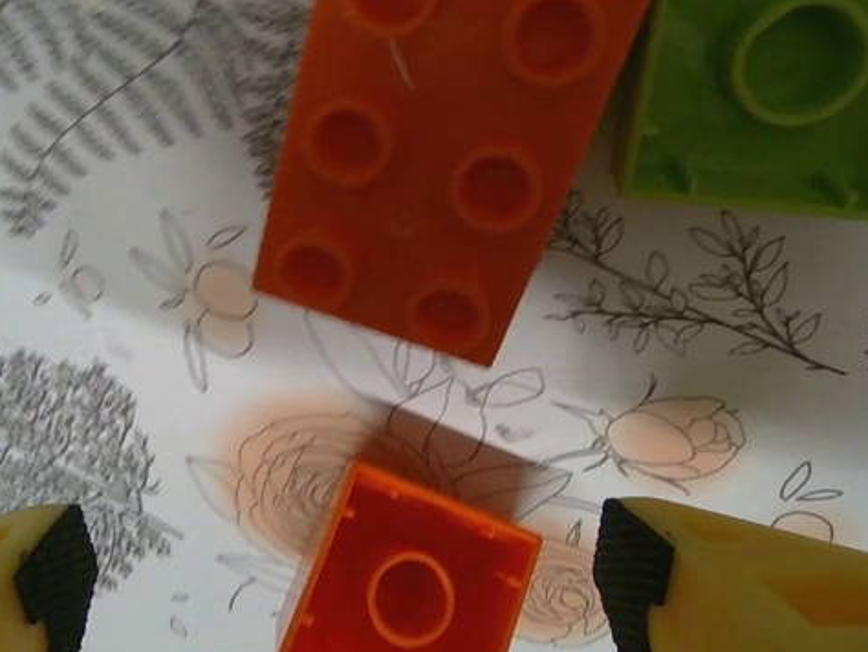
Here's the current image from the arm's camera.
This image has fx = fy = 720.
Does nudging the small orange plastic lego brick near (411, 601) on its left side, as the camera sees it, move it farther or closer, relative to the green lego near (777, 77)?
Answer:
Closer
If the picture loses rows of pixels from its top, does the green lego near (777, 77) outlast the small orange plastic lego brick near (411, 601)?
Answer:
No
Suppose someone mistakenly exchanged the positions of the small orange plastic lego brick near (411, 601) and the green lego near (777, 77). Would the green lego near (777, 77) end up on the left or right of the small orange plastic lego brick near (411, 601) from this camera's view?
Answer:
Left
